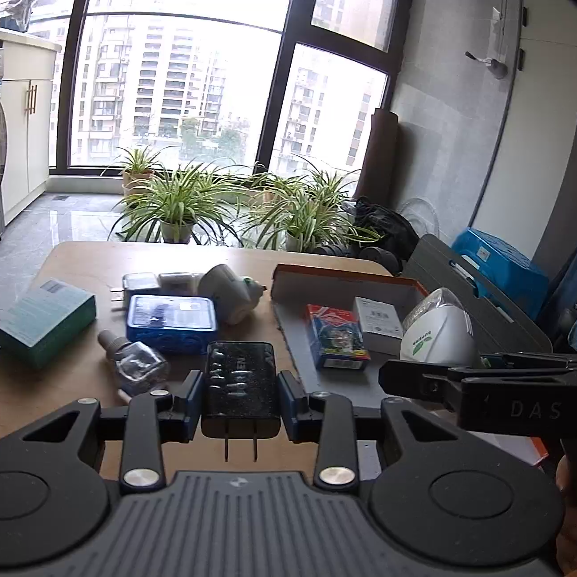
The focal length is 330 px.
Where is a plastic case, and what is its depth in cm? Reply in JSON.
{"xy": [181, 325], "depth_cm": 30.6}
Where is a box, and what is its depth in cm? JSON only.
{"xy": [334, 333], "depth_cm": 35.5}
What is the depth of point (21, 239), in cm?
117.2
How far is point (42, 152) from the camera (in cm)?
144.8
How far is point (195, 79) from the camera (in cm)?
153.0
